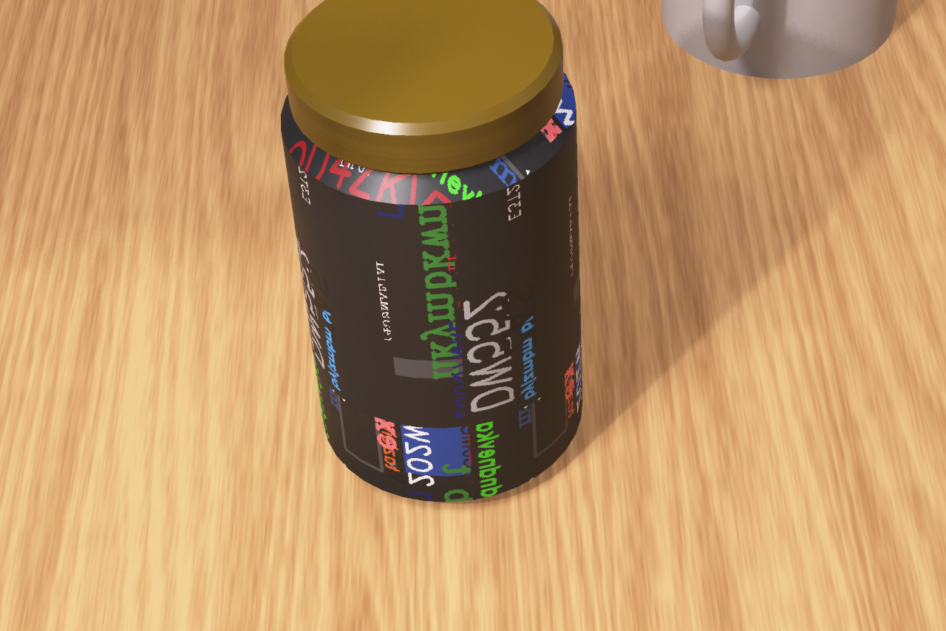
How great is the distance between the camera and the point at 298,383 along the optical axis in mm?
594

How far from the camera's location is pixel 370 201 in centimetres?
48.2

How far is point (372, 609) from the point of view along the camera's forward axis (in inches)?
20.92

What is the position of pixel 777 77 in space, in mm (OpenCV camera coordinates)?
(101, -79, 687)

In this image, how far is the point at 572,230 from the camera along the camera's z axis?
51.8 cm

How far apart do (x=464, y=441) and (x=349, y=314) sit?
48mm

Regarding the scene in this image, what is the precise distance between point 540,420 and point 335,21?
118 millimetres

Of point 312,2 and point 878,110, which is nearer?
point 878,110

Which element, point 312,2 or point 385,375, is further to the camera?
point 312,2

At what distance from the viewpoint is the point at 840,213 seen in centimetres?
63.6

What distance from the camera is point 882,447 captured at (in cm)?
56.4

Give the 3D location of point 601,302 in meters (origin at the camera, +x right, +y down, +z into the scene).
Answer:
(0.038, -0.004, 0.612)

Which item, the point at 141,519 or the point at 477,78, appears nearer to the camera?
the point at 477,78

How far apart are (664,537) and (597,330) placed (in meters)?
0.081

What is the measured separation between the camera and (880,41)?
69.6 centimetres

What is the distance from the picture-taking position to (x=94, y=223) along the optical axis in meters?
0.650

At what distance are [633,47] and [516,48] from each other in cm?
22.2

